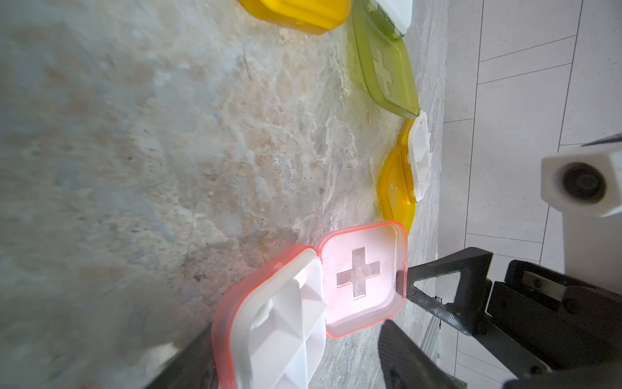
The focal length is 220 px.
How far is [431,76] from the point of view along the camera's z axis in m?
0.305

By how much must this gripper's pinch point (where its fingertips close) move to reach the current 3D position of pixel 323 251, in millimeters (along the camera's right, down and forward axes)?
(13, -22, 44)

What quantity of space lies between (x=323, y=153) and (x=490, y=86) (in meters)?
0.491

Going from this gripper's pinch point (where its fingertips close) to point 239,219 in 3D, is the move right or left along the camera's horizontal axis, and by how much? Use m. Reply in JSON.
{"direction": "left", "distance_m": 0.027}

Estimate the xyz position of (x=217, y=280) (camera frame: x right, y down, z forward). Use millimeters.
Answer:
(-33, 28, 86)

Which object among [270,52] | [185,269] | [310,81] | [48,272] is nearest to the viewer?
[48,272]

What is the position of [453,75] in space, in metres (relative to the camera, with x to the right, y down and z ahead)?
(0.315, -0.252, 0.451)

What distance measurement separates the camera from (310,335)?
12.1cm

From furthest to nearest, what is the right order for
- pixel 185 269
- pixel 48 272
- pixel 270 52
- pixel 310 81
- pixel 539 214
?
pixel 539 214 → pixel 310 81 → pixel 270 52 → pixel 185 269 → pixel 48 272

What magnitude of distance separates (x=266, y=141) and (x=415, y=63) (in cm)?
24.4

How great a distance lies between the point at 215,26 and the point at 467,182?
568 millimetres

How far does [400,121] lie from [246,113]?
0.612ft

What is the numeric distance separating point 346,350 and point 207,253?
151mm

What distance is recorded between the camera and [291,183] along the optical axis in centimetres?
11.4

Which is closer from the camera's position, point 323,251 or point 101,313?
point 101,313

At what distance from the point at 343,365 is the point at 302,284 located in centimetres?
10.7

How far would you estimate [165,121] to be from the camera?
70mm

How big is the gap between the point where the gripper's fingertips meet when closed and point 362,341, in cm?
13.8

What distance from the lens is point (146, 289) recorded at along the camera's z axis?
0.225ft

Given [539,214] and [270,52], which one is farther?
[539,214]

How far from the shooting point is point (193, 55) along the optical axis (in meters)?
0.075

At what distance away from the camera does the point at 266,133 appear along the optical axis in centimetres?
10.0

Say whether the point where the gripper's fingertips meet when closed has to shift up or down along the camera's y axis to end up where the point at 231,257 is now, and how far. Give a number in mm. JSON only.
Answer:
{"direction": "up", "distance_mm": 30}

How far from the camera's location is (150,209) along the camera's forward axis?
6.9 cm

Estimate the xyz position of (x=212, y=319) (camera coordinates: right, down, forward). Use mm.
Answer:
(-35, 42, 85)

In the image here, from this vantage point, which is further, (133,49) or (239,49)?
(239,49)

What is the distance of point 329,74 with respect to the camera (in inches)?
5.19
